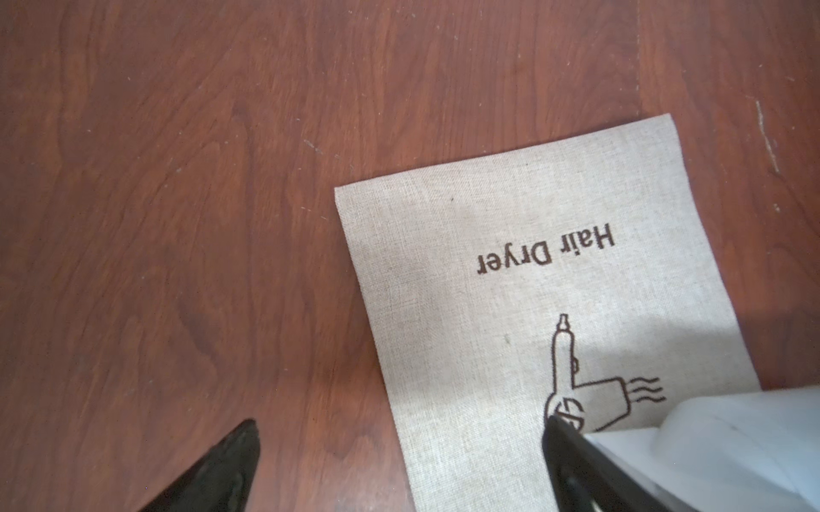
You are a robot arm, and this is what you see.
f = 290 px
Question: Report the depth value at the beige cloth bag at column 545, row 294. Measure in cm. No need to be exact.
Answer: About 16 centimeters.

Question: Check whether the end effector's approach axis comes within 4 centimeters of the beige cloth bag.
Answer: Nope.

